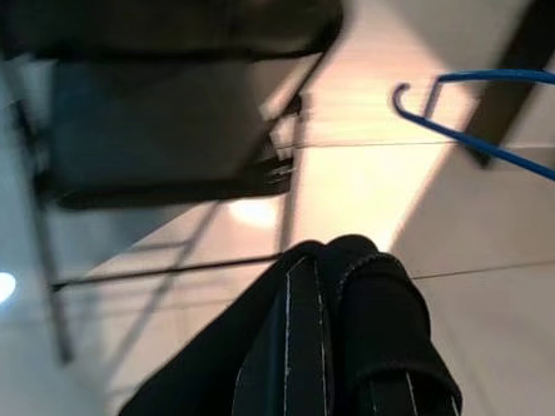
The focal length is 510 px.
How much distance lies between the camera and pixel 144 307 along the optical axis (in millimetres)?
958

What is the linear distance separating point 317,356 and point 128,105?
77.3 centimetres

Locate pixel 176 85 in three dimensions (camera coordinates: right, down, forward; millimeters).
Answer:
(-162, -194, 810)

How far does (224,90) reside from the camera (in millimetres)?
818

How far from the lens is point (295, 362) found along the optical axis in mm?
71

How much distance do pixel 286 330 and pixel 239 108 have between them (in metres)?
0.76

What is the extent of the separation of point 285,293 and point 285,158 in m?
0.72

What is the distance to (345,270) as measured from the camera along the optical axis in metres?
0.09

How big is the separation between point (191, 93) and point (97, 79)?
0.490 ft

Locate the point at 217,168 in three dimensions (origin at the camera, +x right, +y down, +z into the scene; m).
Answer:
(-0.089, -0.059, 0.755)

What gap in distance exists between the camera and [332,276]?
0.296ft

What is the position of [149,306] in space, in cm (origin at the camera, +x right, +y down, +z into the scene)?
(-24.1, 18.5, 96.1)

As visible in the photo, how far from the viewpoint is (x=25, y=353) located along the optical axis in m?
0.86

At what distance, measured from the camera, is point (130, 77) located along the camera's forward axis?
80.9cm

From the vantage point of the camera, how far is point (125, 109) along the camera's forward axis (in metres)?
0.78

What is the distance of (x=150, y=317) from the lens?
945mm
